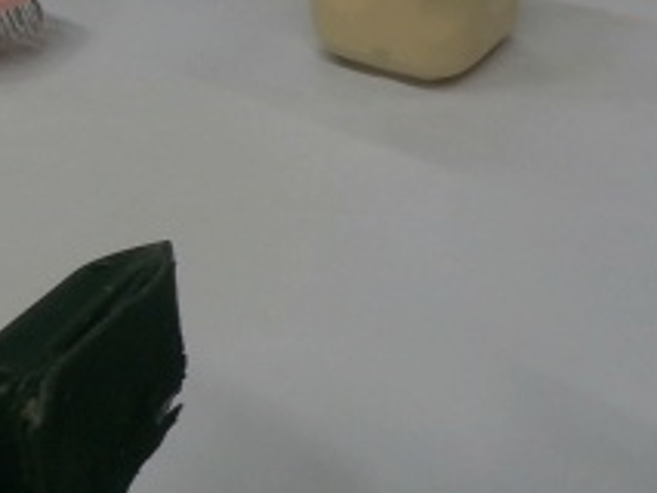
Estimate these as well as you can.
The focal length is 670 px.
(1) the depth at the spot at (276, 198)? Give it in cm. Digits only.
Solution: 24.7
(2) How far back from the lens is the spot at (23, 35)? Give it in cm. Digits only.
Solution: 35.7
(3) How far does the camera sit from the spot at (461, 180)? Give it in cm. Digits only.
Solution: 24.7
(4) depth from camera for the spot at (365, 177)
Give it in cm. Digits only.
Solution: 25.3
